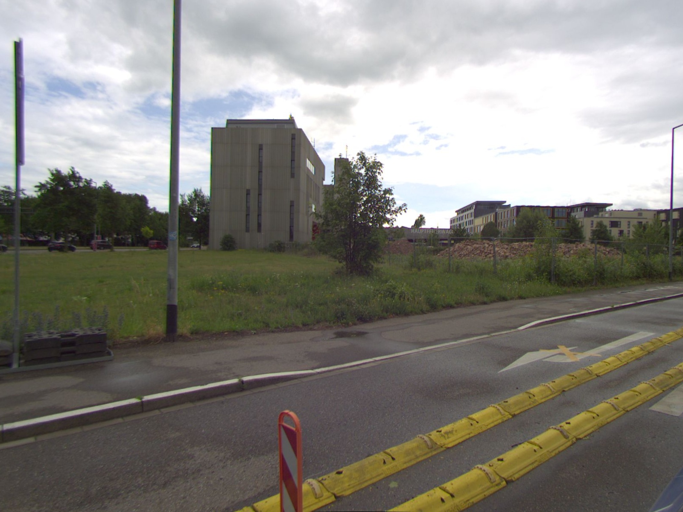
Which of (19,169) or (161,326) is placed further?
(161,326)

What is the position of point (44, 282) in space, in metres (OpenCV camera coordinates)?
(-10.78, 0.93, 15.99)

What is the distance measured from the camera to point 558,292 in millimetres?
14263

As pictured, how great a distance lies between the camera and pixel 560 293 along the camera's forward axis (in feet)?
46.6

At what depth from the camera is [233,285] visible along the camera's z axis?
40.4 feet

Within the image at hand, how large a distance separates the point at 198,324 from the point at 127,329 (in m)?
1.03

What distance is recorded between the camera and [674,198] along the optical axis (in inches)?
889

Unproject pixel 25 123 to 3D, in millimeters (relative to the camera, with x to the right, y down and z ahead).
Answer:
(-3665, -1489, 5104)

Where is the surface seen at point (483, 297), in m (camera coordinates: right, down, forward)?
(3.98, 1.10, 11.66)

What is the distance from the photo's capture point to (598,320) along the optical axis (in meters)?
9.40

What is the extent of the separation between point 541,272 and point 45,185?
194ft

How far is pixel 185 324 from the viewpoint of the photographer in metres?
6.75

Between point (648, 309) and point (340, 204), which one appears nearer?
point (648, 309)

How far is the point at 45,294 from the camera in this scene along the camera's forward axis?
12.3 meters

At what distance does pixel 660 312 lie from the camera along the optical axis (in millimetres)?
10705

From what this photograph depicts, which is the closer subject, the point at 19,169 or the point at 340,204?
the point at 19,169

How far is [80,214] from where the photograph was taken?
54.9m

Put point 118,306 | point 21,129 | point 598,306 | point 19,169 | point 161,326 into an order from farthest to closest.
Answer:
point 598,306 > point 118,306 > point 161,326 > point 19,169 > point 21,129

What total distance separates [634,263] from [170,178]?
22247 millimetres

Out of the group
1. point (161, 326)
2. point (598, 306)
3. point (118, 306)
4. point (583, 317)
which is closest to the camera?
point (161, 326)

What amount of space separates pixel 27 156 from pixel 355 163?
14518 millimetres

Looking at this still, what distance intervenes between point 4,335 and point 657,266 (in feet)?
89.2

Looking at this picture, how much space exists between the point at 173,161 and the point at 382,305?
5331 mm
